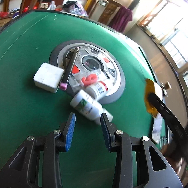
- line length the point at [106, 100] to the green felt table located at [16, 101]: 20 cm
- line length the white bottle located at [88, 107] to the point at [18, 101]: 13 cm
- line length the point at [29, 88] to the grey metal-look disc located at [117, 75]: 24 cm
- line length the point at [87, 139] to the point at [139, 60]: 47 cm
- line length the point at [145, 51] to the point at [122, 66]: 137 cm
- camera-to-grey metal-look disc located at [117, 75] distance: 27 cm
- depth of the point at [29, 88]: 14 cm
